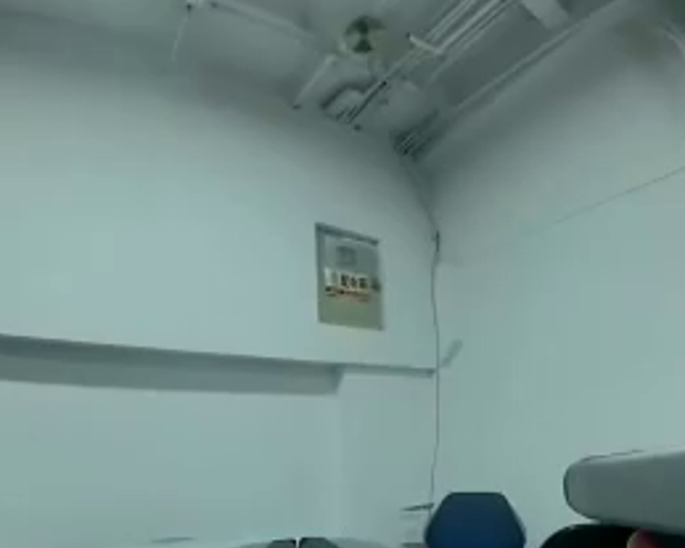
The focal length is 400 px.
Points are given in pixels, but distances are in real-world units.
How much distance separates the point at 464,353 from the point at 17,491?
2265 mm

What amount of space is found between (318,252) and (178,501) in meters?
1.40

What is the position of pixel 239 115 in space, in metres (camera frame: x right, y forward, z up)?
(-0.540, 2.118, 0.881)

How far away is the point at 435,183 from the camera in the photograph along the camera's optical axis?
2635 mm

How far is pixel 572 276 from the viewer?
186.8 cm

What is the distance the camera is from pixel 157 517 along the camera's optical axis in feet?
4.29

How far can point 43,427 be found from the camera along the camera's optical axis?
118.2 centimetres

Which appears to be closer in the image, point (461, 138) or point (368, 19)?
point (368, 19)

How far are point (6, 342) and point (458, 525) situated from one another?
6.788ft

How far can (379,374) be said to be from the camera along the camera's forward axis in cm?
215.8

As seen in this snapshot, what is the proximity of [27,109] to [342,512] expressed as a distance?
2.40m

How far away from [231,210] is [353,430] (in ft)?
4.14

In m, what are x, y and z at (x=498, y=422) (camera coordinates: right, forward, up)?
(0.841, 1.963, -0.751)

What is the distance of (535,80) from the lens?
2.18 meters

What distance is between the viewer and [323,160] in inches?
94.53

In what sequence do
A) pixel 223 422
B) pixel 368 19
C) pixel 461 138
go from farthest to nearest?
pixel 461 138, pixel 368 19, pixel 223 422

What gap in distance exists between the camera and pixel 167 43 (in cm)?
177.6

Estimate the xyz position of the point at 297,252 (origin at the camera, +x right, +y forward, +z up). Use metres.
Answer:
(-0.227, 2.041, 0.111)

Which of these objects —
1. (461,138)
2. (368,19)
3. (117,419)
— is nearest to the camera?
(117,419)

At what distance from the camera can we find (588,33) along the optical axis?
1961 millimetres

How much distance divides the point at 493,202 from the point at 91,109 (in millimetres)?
2120

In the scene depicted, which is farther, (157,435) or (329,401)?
(329,401)

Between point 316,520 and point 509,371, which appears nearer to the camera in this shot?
point 316,520
